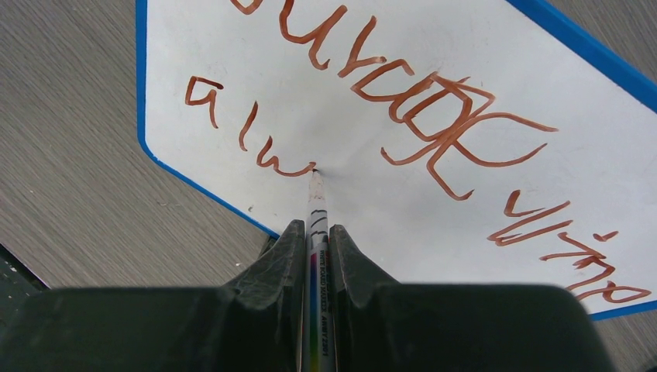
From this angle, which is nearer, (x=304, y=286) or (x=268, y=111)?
(x=304, y=286)

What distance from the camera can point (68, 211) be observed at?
264 mm

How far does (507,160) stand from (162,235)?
25.5 cm

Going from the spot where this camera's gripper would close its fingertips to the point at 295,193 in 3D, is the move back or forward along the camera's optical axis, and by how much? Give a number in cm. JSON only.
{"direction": "forward", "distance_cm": 6.3}

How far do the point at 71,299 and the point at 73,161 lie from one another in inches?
11.22

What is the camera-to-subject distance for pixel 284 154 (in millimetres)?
191

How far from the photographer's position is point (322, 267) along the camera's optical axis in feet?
0.390

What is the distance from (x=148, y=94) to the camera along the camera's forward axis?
197 mm

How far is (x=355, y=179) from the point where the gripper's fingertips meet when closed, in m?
0.047

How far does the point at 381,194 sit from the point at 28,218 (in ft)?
0.908

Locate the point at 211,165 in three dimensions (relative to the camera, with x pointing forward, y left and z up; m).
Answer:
(0.224, 0.075, 0.016)

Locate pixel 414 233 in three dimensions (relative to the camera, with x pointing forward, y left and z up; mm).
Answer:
(198, -54, -26)

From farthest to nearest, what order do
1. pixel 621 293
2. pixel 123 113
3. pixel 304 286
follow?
1. pixel 123 113
2. pixel 621 293
3. pixel 304 286

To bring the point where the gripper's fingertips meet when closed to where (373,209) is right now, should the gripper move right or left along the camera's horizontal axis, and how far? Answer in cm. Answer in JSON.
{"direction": "right", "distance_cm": 3.2}

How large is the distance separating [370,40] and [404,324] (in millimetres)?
120

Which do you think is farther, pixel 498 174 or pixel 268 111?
pixel 268 111

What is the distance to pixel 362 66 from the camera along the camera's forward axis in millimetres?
137

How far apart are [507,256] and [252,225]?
0.189 metres

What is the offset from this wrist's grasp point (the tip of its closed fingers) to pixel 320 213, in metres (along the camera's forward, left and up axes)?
(0.003, -0.001, 0.007)

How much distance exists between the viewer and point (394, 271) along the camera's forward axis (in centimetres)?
23.4

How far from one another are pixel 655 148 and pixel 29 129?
371mm

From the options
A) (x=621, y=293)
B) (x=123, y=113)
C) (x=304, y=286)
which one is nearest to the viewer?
(x=304, y=286)

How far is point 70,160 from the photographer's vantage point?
0.850 ft

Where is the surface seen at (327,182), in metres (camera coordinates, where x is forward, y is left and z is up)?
(0.195, -0.002, 0.004)

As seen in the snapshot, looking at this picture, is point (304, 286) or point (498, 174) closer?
point (304, 286)

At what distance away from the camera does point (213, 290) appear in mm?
37

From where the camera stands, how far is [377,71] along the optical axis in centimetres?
13.6
